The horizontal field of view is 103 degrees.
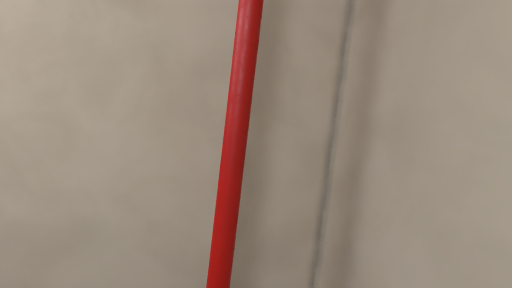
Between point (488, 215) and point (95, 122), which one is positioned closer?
point (488, 215)

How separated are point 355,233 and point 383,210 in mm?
152

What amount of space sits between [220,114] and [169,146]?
241mm

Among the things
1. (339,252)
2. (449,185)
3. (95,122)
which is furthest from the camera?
(95,122)

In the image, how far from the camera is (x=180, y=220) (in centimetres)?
84.3

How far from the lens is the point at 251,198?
85.9 centimetres

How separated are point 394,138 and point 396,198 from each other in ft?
0.48

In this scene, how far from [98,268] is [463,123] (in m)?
1.23

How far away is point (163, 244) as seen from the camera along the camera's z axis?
0.84 meters

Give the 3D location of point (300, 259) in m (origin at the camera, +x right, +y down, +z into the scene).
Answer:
(0.191, 0.496, 0.884)

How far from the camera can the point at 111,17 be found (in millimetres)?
793

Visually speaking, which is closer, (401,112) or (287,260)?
(401,112)

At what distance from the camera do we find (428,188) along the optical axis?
412 millimetres

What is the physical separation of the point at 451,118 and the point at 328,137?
491 mm

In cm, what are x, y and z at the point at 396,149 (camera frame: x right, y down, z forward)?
(34.7, 1.4, 50.9)

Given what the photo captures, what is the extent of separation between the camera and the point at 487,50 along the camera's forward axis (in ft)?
1.11

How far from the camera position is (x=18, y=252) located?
2.642ft

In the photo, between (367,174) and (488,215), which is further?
(367,174)

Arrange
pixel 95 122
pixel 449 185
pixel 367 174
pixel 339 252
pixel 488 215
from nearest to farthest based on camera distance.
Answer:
pixel 488 215
pixel 449 185
pixel 367 174
pixel 339 252
pixel 95 122

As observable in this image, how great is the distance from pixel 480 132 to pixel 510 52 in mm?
122

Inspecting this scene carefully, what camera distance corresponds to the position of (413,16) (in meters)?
0.50

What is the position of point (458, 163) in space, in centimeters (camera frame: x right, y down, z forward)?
(35.5, 3.4, 36.1)

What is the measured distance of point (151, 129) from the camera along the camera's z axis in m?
0.82
